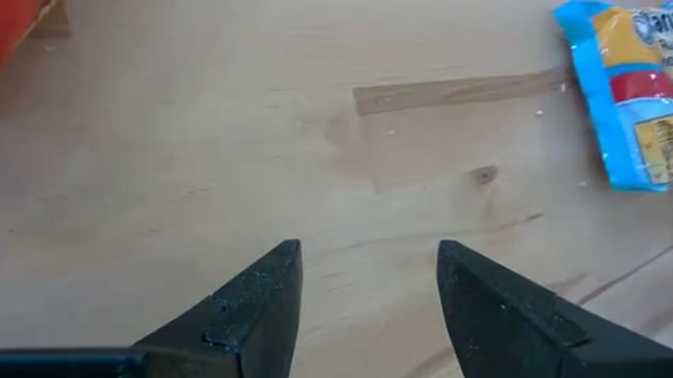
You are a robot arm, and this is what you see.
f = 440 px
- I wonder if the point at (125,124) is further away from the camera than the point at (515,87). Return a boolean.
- false
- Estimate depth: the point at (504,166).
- 8.7 in
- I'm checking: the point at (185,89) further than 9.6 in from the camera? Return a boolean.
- false
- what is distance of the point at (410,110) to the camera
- 7.5 in
